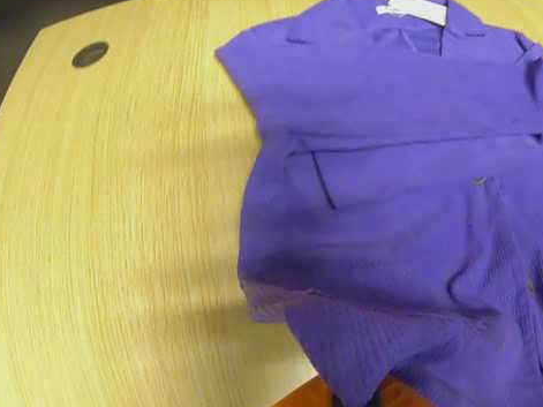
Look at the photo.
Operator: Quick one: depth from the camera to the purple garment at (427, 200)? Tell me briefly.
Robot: About 12.4 inches from the camera.
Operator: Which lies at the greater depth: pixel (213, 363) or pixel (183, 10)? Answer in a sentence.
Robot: That's pixel (183, 10).
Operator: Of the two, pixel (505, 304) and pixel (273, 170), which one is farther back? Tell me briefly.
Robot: Farther: pixel (273, 170)
